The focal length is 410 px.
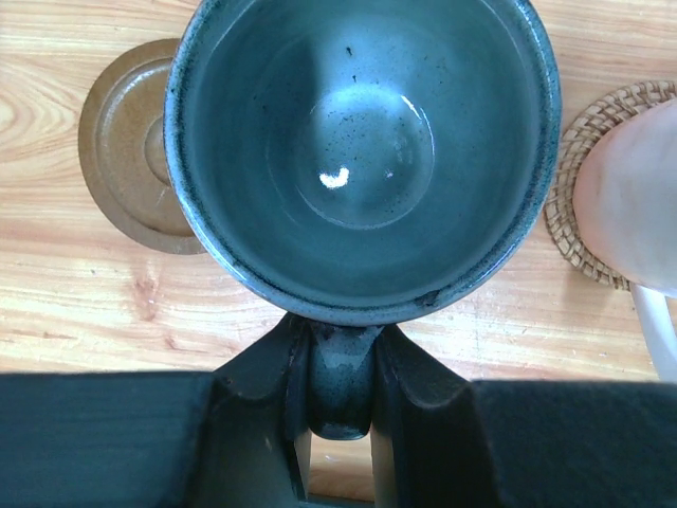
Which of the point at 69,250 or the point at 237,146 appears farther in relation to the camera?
the point at 69,250

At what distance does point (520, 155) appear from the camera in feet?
0.315

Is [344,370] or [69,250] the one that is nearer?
[344,370]

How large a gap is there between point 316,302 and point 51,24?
236 mm

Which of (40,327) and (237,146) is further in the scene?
(40,327)

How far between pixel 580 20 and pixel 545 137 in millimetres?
162

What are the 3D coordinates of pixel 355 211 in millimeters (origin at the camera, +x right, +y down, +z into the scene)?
(3, -14, 127)

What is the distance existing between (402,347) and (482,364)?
0.155 metres

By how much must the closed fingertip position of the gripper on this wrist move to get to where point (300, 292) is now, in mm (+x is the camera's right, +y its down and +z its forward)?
(-9, -10, -54)

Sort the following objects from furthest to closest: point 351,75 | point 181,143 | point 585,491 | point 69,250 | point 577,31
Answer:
point 69,250 → point 577,31 → point 351,75 → point 181,143 → point 585,491

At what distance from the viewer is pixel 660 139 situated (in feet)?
0.486

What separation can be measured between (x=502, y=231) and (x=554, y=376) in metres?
0.177

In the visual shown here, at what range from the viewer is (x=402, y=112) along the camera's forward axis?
12.2 cm

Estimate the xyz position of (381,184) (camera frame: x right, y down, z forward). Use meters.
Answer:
(0.011, -0.022, 0.126)

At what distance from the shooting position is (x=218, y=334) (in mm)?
239

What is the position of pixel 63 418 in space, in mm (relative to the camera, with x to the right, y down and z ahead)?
(-22, 12, 32)

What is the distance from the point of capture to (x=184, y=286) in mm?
236

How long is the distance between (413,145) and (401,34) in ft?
0.099

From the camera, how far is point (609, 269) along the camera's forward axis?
216 millimetres

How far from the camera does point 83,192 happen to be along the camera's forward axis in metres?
0.230

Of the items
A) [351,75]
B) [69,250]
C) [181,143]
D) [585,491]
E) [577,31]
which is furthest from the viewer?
[69,250]

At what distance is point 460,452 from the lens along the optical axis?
0.132 ft

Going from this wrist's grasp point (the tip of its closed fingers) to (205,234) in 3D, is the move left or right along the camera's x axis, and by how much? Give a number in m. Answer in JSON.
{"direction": "left", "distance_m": 0.030}

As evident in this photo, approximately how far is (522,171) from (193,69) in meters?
0.079

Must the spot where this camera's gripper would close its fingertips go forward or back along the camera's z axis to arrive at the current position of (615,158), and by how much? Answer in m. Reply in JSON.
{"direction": "forward", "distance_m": 0.022}

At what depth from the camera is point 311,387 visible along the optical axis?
0.350ft

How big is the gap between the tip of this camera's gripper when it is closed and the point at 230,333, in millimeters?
114
